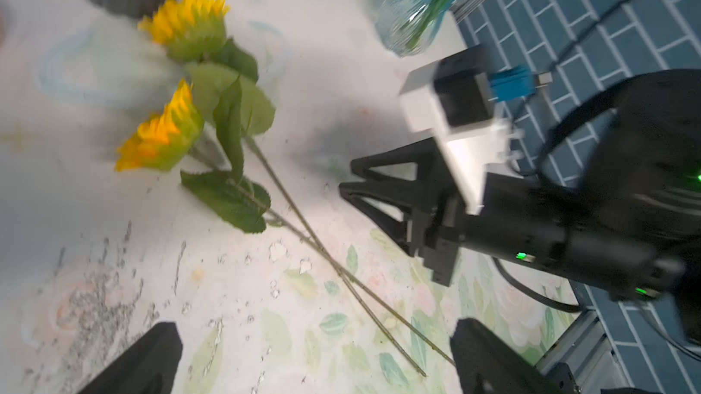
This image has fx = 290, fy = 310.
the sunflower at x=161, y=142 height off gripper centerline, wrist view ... up 3 millimetres
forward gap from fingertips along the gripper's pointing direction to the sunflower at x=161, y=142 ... 131 millimetres
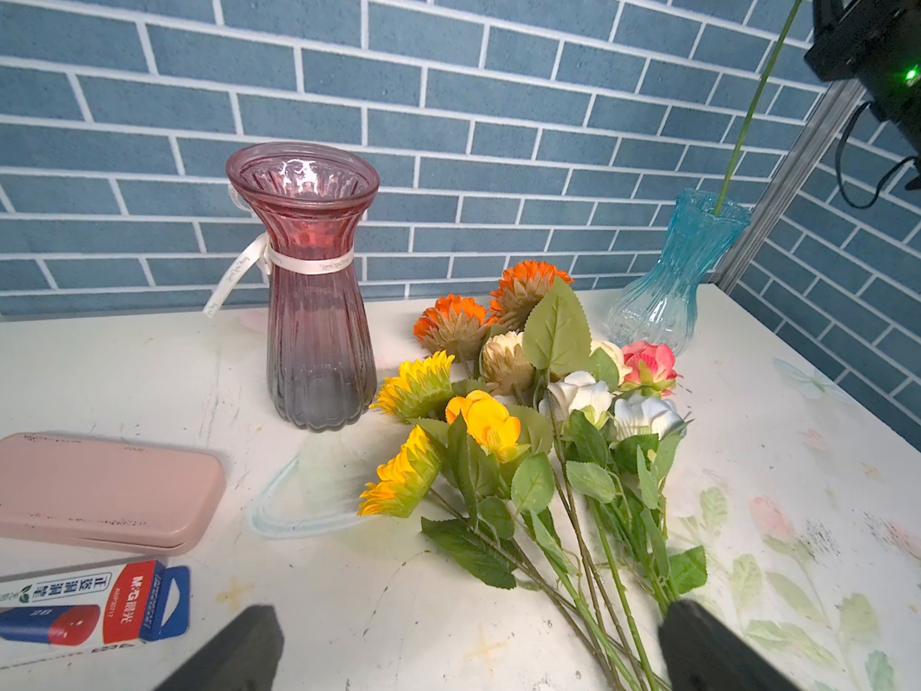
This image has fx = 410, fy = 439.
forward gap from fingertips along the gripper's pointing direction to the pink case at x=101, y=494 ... 164 millimetres
